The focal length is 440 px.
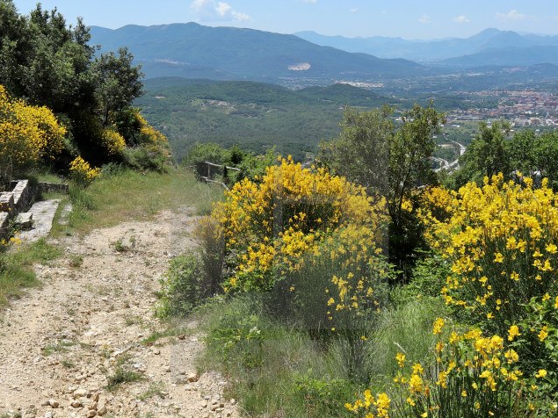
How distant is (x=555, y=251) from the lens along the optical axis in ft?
12.2

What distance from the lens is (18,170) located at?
12.1 meters

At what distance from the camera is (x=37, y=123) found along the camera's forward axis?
1401 cm

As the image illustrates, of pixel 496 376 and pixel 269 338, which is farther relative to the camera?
pixel 269 338

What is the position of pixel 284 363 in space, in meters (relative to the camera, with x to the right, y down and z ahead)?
(0.06, 1.65, 4.75)

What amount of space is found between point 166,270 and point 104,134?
12.4 metres

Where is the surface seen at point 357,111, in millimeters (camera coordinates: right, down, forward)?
(1942, -2425, 10925)

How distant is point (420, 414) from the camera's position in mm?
2508

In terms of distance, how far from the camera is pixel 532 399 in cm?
279

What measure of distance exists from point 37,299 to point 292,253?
390cm

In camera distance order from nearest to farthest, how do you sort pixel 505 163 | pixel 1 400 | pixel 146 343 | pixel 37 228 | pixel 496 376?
pixel 496 376
pixel 1 400
pixel 146 343
pixel 37 228
pixel 505 163

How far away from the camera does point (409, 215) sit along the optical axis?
9630mm

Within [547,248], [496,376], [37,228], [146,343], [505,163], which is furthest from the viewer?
[505,163]

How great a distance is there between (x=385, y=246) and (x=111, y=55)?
61.9ft

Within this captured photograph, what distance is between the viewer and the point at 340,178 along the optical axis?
7399 mm

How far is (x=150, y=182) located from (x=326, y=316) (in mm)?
13497

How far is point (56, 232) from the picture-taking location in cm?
945

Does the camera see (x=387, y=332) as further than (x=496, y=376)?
Yes

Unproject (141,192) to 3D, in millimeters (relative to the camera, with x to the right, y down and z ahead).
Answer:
(-4698, -571, 15114)

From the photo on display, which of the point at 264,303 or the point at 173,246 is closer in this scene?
the point at 264,303

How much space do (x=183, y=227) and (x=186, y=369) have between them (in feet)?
20.3

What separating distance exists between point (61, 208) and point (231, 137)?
14.8 meters

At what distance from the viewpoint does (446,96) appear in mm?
75985
